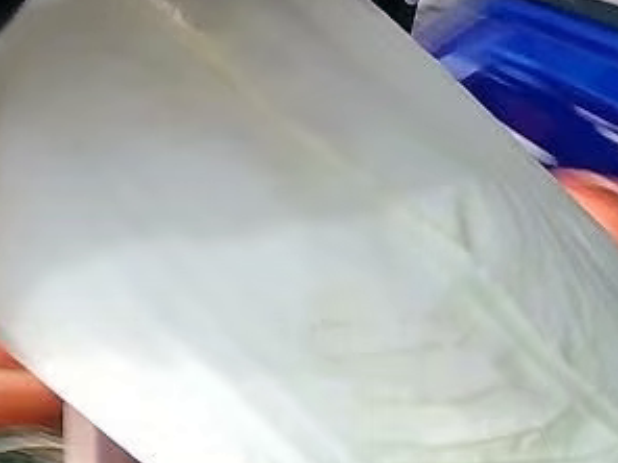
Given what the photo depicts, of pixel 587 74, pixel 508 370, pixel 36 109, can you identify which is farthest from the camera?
pixel 587 74

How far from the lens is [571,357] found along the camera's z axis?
103 millimetres

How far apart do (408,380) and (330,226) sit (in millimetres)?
24

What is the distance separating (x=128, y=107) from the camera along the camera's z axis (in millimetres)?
79

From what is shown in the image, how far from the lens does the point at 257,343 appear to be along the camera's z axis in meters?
0.086

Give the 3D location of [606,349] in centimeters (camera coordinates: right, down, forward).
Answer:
(4.5, 1.8, 10.8)

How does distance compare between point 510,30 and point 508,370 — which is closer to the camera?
point 508,370

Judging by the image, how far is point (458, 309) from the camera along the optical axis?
9.5 cm

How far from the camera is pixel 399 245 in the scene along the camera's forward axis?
9.1 cm

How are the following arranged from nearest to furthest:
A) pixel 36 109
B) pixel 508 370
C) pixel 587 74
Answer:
pixel 36 109
pixel 508 370
pixel 587 74

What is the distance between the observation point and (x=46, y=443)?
314 mm

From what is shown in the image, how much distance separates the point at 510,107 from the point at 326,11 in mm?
320

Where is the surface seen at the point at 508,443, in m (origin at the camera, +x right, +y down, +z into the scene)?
(0.028, 0.030, 0.099)

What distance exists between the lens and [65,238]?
0.259ft

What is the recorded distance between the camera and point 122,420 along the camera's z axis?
0.287 ft

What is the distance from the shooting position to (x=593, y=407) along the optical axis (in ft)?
0.341

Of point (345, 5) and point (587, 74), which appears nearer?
point (345, 5)

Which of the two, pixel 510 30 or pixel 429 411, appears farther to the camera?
pixel 510 30

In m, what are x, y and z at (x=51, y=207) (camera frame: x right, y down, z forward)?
(-0.032, -0.003, 0.078)

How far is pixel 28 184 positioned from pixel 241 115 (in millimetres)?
28

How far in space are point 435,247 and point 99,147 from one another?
0.047 m

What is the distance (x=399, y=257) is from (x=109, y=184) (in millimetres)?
40
